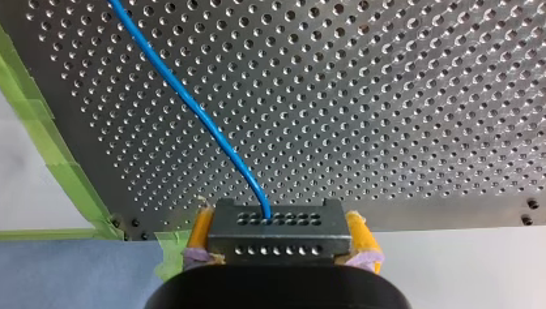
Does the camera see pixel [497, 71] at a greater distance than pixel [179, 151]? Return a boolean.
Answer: False
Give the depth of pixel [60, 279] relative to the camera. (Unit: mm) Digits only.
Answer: 708
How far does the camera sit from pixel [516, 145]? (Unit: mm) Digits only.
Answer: 404
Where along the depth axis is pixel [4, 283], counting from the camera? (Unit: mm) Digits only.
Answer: 701
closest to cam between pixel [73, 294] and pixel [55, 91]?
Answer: pixel [55, 91]
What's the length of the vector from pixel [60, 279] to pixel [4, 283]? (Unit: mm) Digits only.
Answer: 99
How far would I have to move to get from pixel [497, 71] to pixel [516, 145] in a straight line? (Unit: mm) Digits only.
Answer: 97
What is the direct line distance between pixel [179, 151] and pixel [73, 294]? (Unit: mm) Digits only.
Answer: 454
